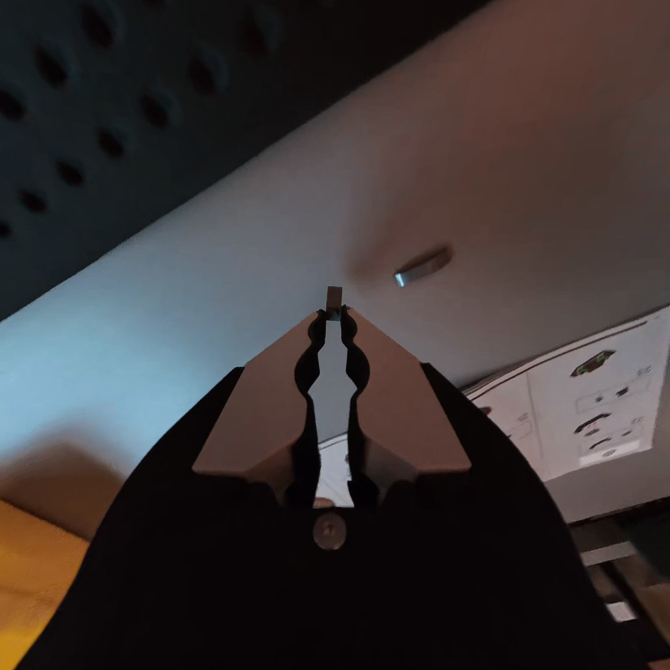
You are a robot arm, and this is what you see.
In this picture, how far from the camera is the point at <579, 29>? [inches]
About 4.4 in from the camera.

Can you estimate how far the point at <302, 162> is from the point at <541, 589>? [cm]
roughly 15.5 cm

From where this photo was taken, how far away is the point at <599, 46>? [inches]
The camera is 4.5 in from the point at <599, 46>.

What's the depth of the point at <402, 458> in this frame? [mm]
Looks like 66 mm.

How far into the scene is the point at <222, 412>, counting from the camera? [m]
I'd estimate 0.078 m.

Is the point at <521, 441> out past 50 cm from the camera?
no

